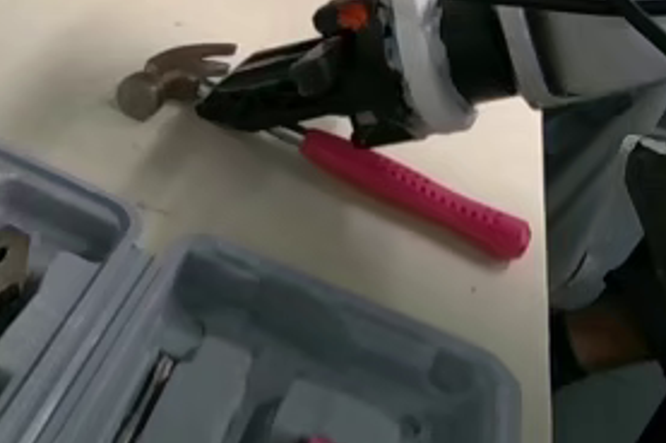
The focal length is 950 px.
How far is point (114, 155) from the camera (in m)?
0.361
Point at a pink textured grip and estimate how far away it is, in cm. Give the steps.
Position in the image: (496, 232)
Edge pixels: (303, 143), (528, 247)
Size in pixels = √((528 − 303)² + (247 − 143)²) = 248 px
Actual size ≈ 9.8 cm
Distance from the camera = focal length × actual size / size in pixels = 950 × 9.8 / 248 = 37.5 cm
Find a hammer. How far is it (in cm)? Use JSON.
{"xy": [181, 71], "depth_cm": 41.3}
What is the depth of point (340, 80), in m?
0.362
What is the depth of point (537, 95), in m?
0.334
